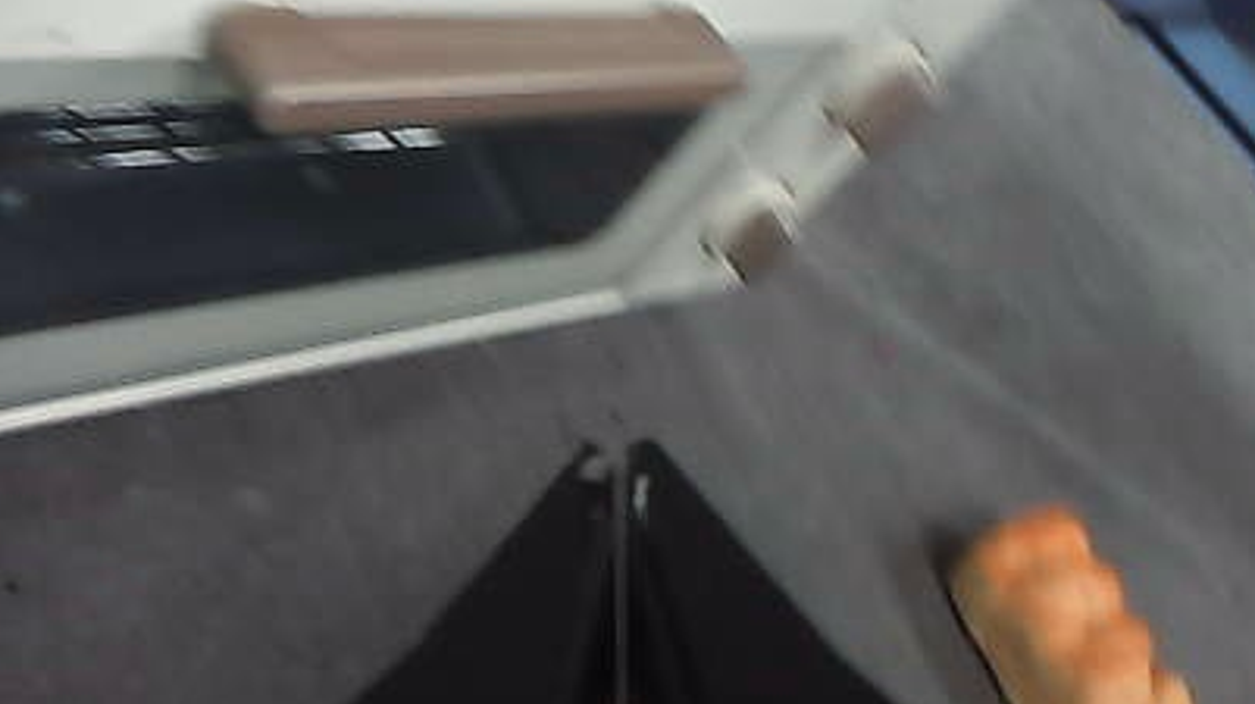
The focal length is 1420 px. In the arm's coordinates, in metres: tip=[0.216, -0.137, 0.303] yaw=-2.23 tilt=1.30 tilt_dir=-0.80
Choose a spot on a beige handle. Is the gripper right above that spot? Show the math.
Beige handle: pixel (317, 73)
Where the gripper would land: below the picture
Offset right in the picture ≈ -0.026 m
Offset up in the picture ≈ 0.143 m
Picture right, in the arm's axes = (cos(yaw), sin(yaw)) = (cos(-2.23), sin(-2.23)) = (-0.612, -0.790)
Picture up, in the arm's axes = (-sin(yaw), cos(yaw)) = (0.790, -0.612)
Move = offset right · picture right + offset up · picture up = -0.026 · (-0.612, -0.790) + 0.143 · (0.790, -0.612) = (0.129, -0.067) m
Target = tip + move = (0.216, -0.137) + (0.129, -0.067) = (0.345, -0.204) m
Distance to move = √(0.129² + (-0.067)²) = 0.145 m
Lined up (within 0.02 m)? 0.145 ≥ 0.02, so no
